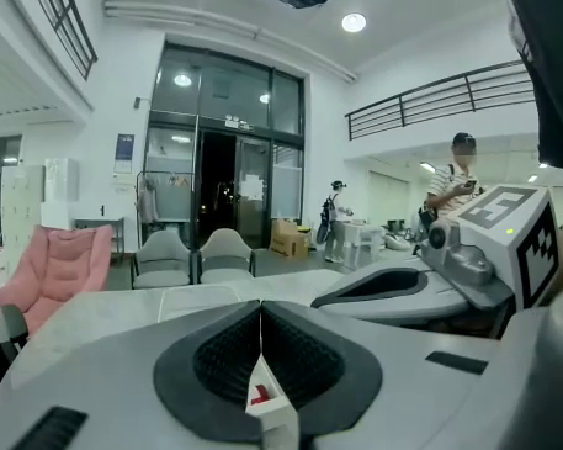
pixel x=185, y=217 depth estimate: 12.6 feet.
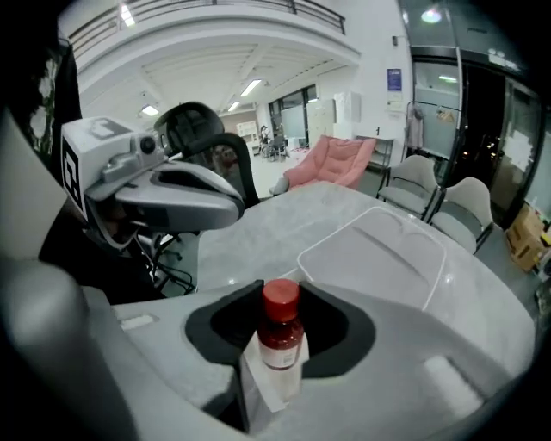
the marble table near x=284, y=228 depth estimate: 1.4 feet.
